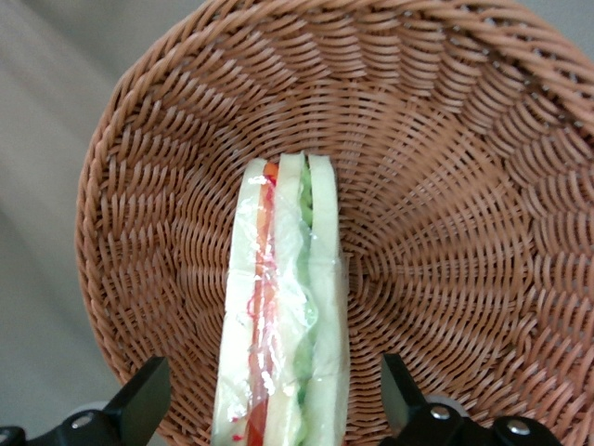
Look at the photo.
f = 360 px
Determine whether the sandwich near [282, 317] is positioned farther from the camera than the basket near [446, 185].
No.
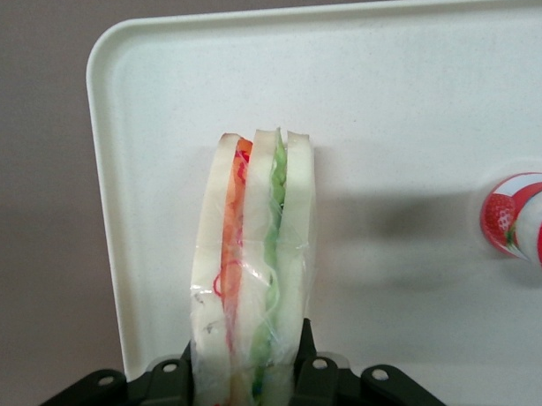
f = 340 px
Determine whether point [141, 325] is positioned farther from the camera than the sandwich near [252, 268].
Yes.
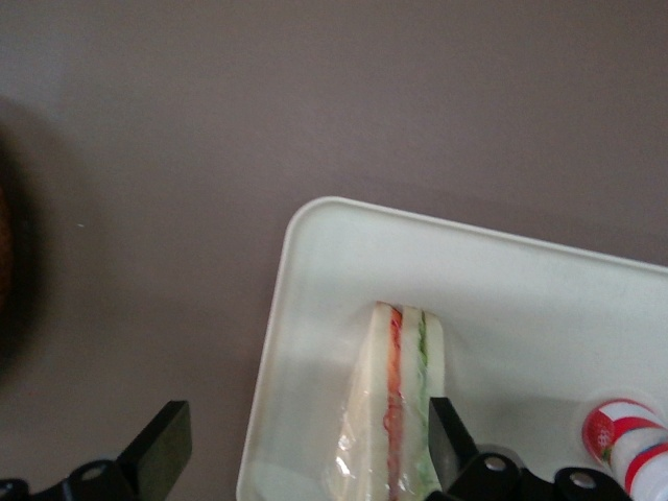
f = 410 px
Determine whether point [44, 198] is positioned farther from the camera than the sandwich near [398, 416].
Yes.
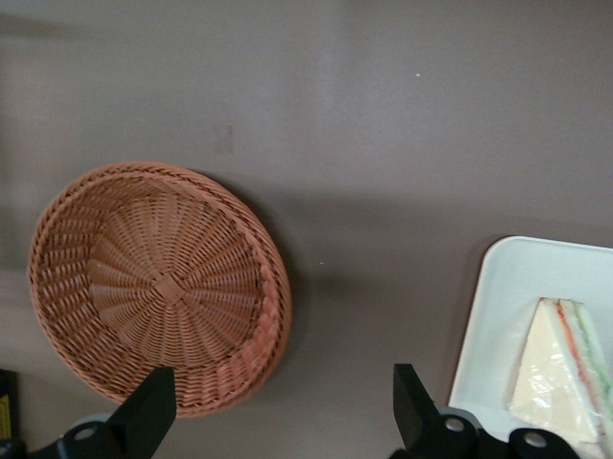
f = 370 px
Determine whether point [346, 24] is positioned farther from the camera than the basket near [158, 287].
No.
